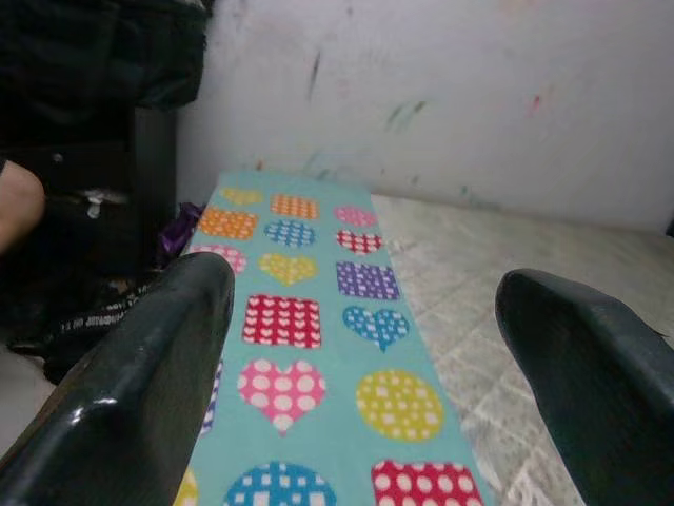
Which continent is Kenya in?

Kenya is in Africa.

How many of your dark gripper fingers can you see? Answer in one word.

Two

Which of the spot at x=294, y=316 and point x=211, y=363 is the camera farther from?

The spot at x=294, y=316.

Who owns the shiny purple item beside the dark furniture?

I can't tell who owns it from what I see.

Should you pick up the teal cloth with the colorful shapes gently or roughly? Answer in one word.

Gently

